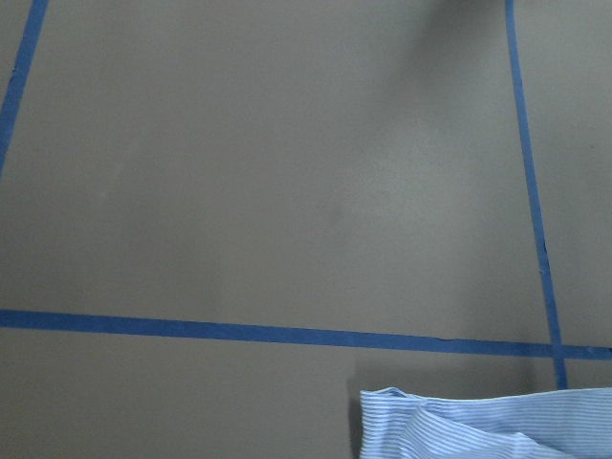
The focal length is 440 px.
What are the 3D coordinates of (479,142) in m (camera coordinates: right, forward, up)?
(0.146, 0.376, 0.075)

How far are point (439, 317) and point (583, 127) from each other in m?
0.25

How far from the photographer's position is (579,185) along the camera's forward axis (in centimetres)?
39.2

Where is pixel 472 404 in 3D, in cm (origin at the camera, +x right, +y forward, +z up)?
(11.3, 30.1, -11.7)

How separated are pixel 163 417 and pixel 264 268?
0.353 ft

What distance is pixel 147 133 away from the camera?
30.4 cm

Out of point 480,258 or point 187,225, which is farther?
point 480,258

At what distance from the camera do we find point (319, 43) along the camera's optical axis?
0.36 m

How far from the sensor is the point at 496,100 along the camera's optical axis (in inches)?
15.52

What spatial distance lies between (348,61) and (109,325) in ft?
0.87

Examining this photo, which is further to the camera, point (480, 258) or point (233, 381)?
point (480, 258)

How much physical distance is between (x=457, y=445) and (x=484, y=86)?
0.29 meters

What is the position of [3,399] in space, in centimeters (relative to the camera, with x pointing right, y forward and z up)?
(-16.6, 24.2, -9.2)

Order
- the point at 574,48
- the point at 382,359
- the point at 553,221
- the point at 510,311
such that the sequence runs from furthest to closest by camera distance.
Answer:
the point at 574,48
the point at 553,221
the point at 510,311
the point at 382,359

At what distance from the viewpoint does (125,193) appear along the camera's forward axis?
0.29 metres

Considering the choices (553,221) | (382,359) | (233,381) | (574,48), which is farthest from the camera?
(574,48)

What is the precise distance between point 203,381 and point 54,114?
19.8 centimetres

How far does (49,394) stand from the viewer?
248 millimetres

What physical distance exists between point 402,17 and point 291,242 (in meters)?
0.23

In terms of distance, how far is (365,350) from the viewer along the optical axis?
30.1cm

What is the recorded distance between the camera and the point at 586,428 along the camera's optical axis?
1.040 ft

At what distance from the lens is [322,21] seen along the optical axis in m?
0.37
